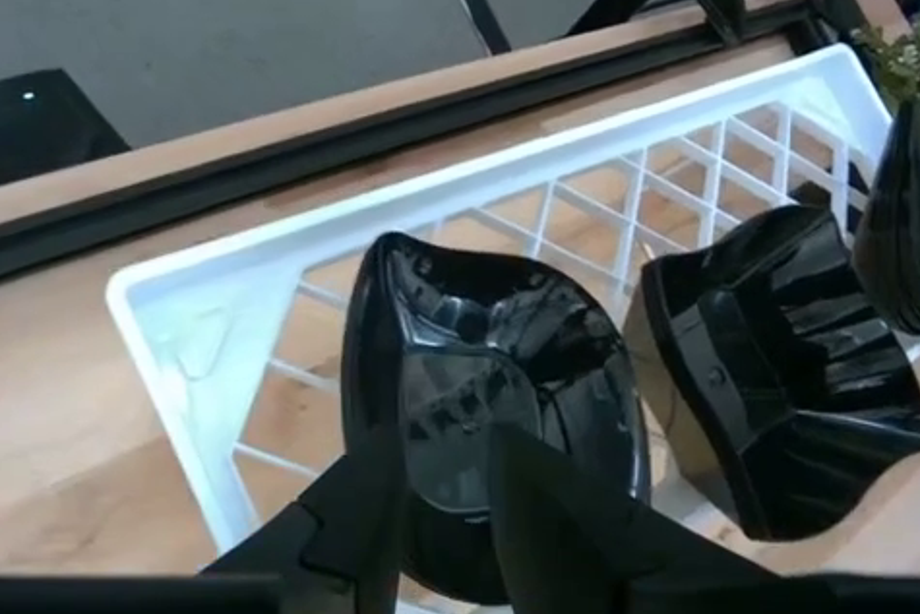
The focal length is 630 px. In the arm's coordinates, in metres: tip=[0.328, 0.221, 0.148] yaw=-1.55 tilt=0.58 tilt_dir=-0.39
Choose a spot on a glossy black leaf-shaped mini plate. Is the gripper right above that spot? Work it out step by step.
Glossy black leaf-shaped mini plate: pixel (781, 390)
Going straight down, the gripper lands at: (305, 457)
Offset right in the image ≈ 0.146 m
Offset up in the image ≈ 0.022 m
Image right, in the arm's axes = (cos(yaw), sin(yaw)) = (cos(-1.55), sin(-1.55)) = (0.021, -1.000)
Image up, in the arm's axes = (-sin(yaw), cos(yaw)) = (1.000, 0.021)
Move = offset right × image right + offset up × image up = 0.146 × (0.021, -1.000) + 0.022 × (1.000, 0.021) = (0.025, -0.146) m
Goal = tip + move = (0.328, 0.221) + (0.025, -0.146) = (0.353, 0.075) m
Length of the move = √(0.025² + (-0.146)²) = 0.148 m
Lined up (within 0.02 m)? 0.148 ≥ 0.02, so no
